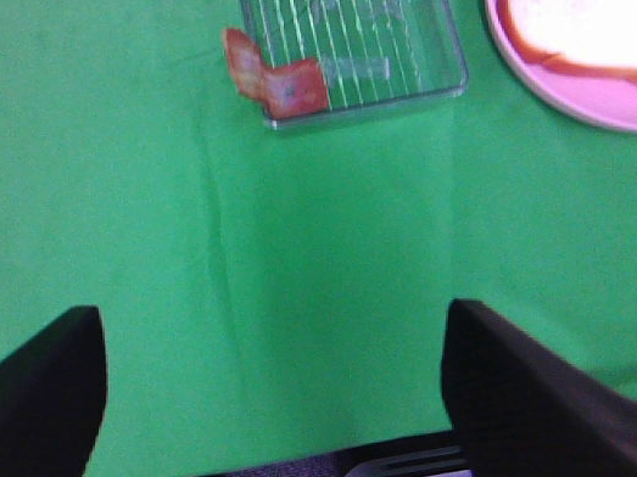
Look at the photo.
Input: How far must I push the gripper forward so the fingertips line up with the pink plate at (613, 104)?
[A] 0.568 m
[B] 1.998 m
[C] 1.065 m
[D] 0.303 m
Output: D
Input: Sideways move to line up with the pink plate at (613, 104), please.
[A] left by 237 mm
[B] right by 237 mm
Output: B
